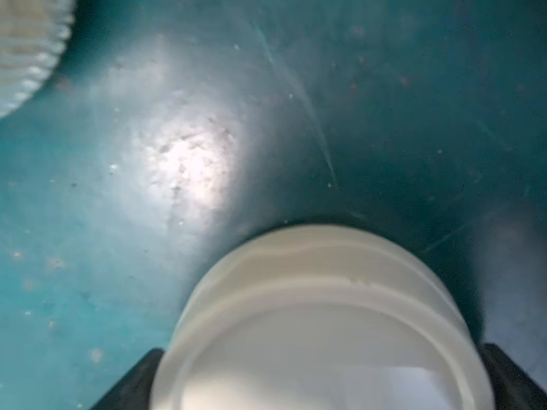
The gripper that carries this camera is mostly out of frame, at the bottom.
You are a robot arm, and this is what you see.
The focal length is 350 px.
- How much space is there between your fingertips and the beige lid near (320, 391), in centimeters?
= 2.0
